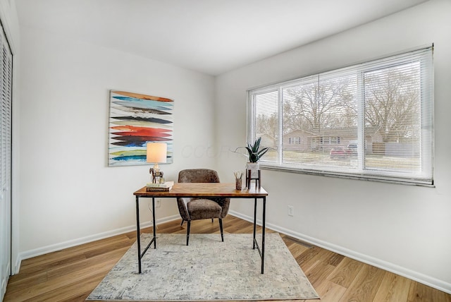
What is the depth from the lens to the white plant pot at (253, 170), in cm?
228.1
